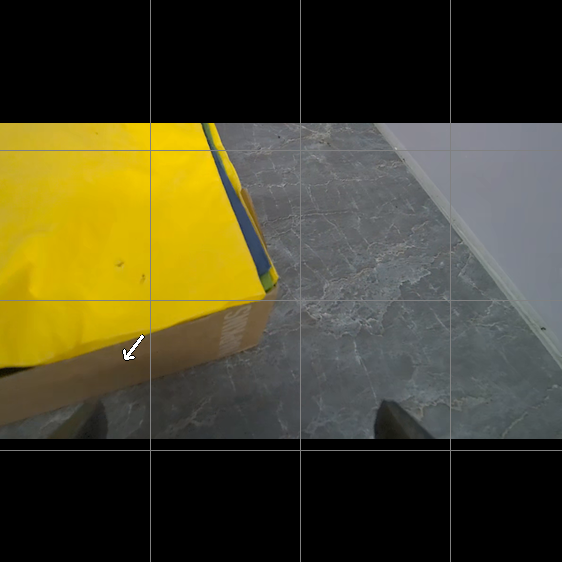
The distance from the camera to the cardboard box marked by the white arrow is 13 cm.
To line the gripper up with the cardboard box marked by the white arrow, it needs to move 4 cm left.
